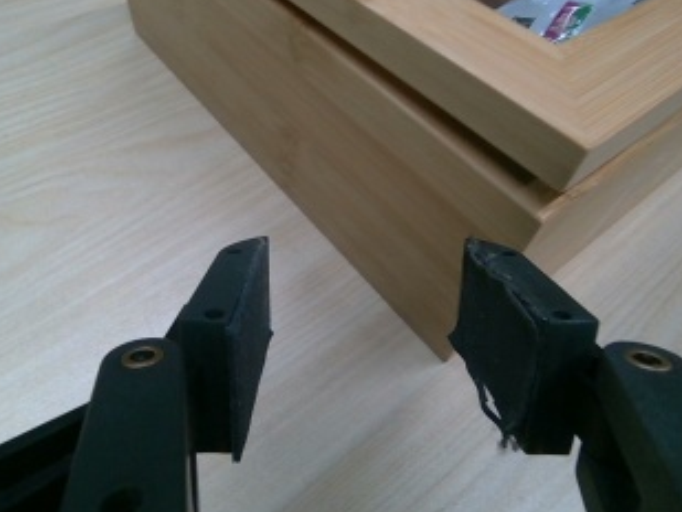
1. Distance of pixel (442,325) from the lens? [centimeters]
14.7 cm
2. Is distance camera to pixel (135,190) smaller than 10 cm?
no
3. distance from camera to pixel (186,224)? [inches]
7.1 in
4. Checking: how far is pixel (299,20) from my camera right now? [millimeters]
131 mm
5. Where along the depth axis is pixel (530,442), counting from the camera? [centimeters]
7.8 cm
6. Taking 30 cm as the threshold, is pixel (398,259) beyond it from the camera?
no
